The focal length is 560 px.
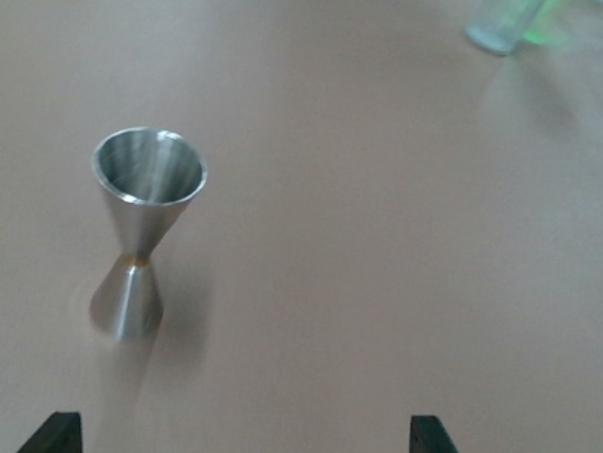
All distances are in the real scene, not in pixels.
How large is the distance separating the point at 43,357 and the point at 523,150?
1.619 feet

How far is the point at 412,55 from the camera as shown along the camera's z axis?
64.7cm

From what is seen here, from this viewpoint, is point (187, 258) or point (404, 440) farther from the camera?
point (187, 258)

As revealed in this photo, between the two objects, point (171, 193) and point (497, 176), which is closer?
point (171, 193)

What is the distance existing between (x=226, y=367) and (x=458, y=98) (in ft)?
1.407

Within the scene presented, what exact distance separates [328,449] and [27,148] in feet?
0.893

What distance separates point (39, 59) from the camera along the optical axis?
43.2 cm

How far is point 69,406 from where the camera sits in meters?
0.270

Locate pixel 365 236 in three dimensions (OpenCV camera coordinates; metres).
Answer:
(0.048, 0.007, 0.420)

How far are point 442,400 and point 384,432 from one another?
0.162ft

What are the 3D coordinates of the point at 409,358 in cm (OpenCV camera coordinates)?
(6.9, 8.4, 35.8)

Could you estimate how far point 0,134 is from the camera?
37.0cm

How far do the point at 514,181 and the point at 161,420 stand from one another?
0.401 metres

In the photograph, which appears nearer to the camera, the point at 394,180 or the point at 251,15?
the point at 394,180

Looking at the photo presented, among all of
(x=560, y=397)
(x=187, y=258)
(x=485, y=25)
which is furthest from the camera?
(x=485, y=25)

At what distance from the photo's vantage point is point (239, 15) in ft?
1.905

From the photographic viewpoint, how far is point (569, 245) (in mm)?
496

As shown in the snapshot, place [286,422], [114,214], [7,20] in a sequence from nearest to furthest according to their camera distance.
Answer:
[114,214] < [286,422] < [7,20]

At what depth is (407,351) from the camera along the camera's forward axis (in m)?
0.361

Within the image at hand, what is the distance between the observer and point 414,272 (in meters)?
0.412

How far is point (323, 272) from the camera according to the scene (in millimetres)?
383

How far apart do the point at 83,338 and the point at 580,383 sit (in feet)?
1.079

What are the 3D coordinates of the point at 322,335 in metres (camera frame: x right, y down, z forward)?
(0.013, 0.068, 0.348)
